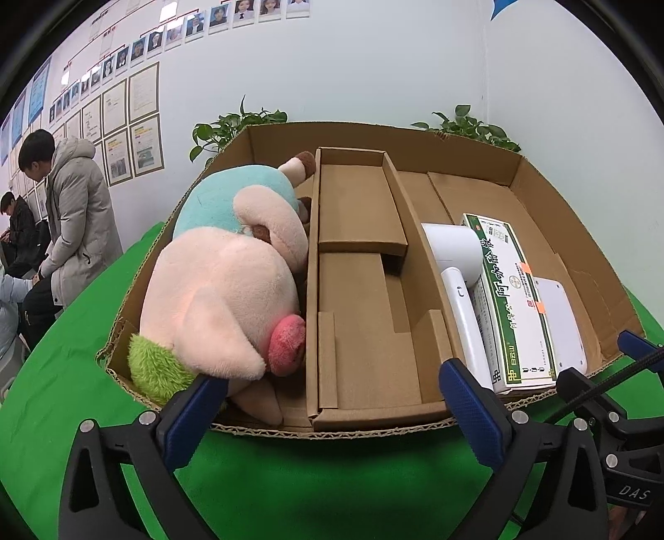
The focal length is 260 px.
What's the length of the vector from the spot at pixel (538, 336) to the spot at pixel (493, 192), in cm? Roughly 28.4 centimetres
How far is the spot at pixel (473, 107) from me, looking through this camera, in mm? Roughly 833 millimetres
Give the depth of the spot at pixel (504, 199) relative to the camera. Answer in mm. Roughly 332 millimetres
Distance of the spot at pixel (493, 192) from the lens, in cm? Roughly 33.7 centimetres
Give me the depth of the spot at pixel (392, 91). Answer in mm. Roughly 841 millimetres
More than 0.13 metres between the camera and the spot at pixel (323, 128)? Yep
